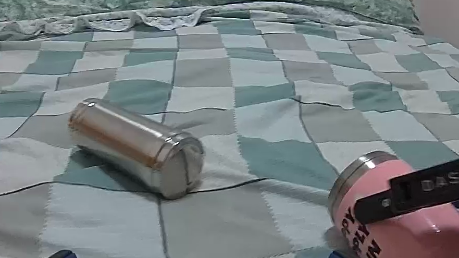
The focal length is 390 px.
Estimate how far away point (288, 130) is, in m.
0.503
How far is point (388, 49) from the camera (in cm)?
88.0
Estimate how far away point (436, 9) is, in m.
2.068
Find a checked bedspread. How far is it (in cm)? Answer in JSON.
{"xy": [112, 225], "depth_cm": 32.4}
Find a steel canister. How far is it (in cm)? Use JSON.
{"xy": [138, 146], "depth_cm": 36.3}
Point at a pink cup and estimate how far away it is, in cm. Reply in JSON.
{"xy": [403, 221], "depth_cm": 22.2}
